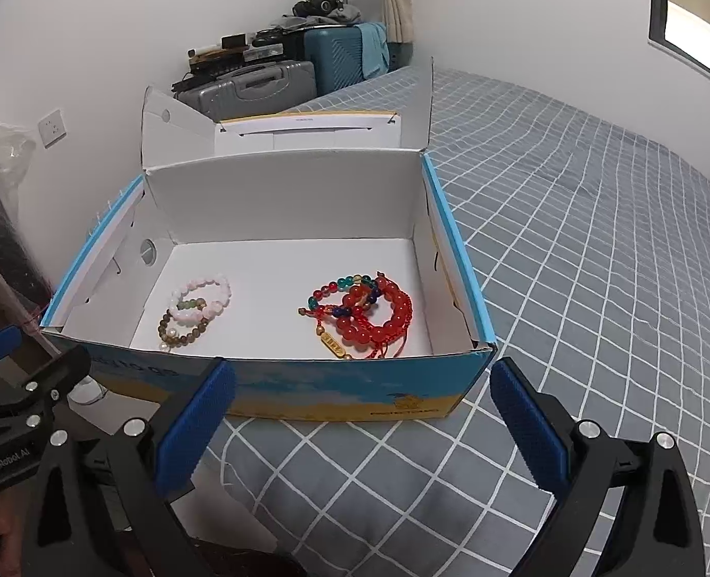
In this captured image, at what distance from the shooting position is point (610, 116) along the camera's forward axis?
719 millimetres

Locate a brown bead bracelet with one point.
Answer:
(181, 333)

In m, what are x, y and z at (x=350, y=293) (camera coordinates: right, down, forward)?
(-0.004, 0.005, 0.318)

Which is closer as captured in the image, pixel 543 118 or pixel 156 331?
pixel 156 331

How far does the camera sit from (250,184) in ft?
1.081

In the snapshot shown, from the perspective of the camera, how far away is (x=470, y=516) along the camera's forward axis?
0.175 m

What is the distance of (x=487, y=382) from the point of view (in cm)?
25.4

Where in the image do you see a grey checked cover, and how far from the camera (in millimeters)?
(589,248), 384 millimeters

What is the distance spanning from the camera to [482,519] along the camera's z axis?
17.2 centimetres

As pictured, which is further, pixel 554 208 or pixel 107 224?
pixel 554 208

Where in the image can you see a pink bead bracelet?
(202, 299)

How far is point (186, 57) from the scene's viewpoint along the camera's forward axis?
0.736 metres

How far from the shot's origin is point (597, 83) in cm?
67.8

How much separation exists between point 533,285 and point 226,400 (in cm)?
34.5

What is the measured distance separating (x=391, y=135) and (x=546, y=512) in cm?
56.5

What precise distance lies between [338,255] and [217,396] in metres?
0.285

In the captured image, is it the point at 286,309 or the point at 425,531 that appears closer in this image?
the point at 425,531

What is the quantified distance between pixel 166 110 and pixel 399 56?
1.209 meters

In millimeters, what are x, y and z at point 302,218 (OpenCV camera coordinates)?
(-62, -83, 365)

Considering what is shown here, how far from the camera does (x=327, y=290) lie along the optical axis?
0.325 metres
